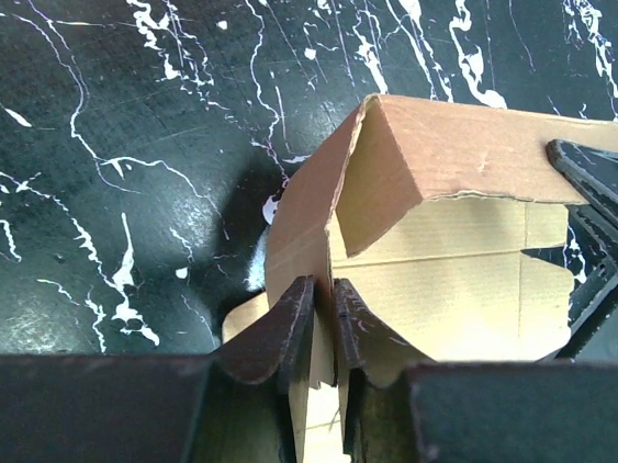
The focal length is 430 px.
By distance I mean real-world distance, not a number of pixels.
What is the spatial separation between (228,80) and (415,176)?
0.126 meters

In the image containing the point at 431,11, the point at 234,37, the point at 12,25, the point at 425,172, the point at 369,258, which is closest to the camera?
the point at 425,172

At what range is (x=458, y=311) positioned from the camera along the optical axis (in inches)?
10.61

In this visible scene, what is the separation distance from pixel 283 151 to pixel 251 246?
0.176ft

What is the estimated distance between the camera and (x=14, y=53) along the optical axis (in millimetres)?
183

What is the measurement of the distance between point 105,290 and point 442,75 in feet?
0.767

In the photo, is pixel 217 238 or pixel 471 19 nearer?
pixel 217 238

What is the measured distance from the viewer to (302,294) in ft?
0.404

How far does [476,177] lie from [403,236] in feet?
0.356

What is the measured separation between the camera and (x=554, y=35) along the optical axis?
31.7 cm

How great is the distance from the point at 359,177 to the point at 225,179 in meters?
0.086

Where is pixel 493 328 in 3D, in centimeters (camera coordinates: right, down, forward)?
(12.5, 6.6, 28.4)

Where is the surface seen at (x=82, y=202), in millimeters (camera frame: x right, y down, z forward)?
(-101, -13, 195)

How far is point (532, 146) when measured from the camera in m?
0.171

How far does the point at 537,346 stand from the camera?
30.7 centimetres

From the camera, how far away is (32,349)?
0.189 metres

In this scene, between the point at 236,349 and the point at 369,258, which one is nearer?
the point at 236,349

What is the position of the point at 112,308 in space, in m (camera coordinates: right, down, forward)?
(-0.091, 0.036, 0.201)

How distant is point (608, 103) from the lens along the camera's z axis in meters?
0.347

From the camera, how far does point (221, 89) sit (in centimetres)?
21.7

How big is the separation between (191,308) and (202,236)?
1.43 inches

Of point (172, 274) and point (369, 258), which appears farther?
point (369, 258)

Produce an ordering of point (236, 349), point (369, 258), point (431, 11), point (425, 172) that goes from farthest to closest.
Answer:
1. point (431, 11)
2. point (369, 258)
3. point (425, 172)
4. point (236, 349)
